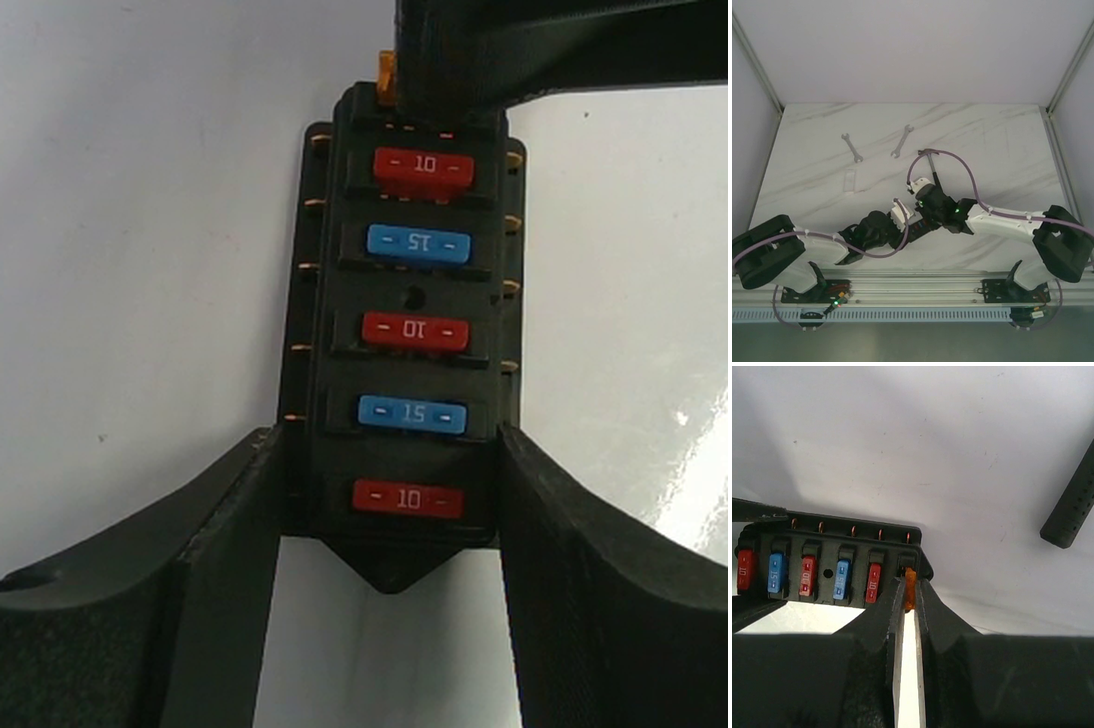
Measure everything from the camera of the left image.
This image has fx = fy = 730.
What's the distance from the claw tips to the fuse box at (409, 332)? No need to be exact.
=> about 3 centimetres
